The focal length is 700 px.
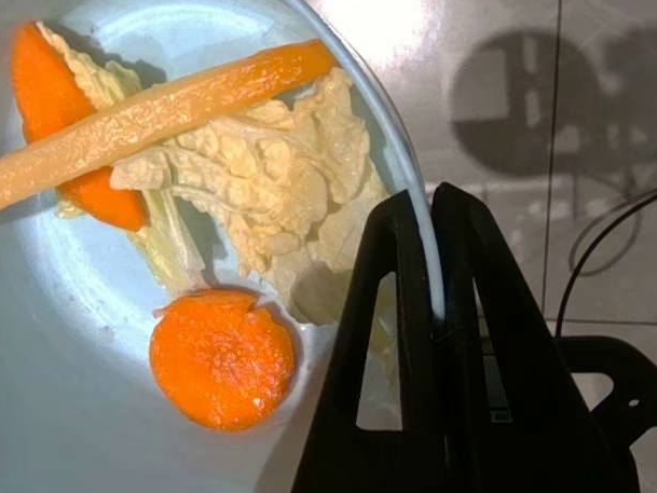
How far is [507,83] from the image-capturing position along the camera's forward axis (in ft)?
2.351

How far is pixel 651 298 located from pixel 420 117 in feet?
1.072

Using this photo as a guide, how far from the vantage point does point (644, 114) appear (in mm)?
698

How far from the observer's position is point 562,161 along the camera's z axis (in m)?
0.727

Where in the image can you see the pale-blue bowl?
(2, 279)

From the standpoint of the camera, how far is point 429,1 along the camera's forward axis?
709 mm

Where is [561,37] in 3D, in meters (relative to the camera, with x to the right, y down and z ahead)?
(0.239, -0.215, 0.694)

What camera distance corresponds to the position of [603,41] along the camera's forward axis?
0.687m

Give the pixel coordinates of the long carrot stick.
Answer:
[111, 133]

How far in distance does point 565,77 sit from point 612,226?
6.66 inches

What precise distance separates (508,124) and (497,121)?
0.012 meters

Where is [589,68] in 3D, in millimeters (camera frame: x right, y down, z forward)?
(270, -184, 697)

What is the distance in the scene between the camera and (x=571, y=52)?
696 millimetres

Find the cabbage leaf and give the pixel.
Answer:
(260,170)

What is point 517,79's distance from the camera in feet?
2.340

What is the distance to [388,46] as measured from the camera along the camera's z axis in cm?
73.0
